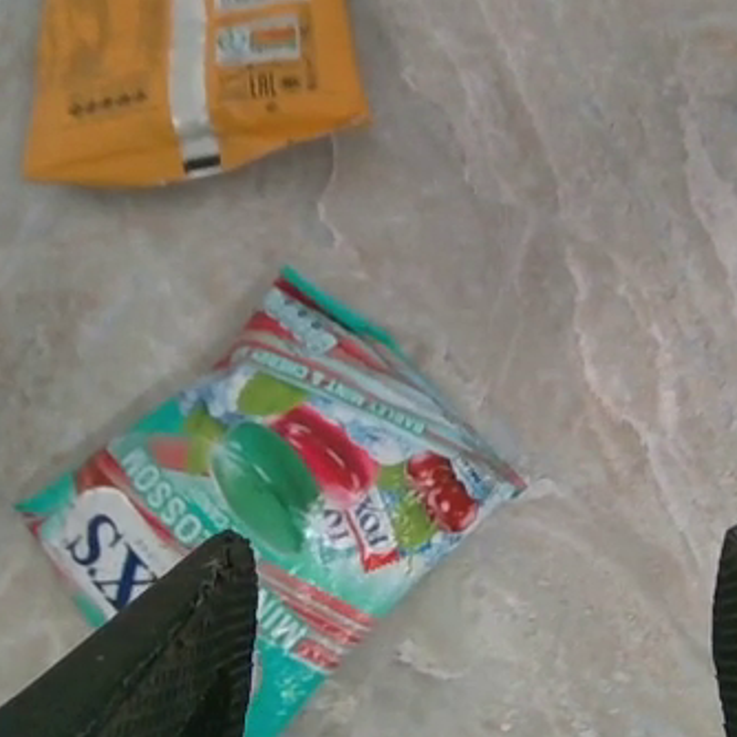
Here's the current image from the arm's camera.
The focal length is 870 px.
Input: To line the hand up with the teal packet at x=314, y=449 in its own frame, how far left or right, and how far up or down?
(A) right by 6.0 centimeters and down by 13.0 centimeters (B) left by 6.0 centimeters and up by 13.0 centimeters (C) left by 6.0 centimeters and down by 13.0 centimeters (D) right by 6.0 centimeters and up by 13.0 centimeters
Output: (C) left by 6.0 centimeters and down by 13.0 centimeters
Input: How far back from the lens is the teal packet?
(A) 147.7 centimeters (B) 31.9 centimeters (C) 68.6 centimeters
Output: (B) 31.9 centimeters
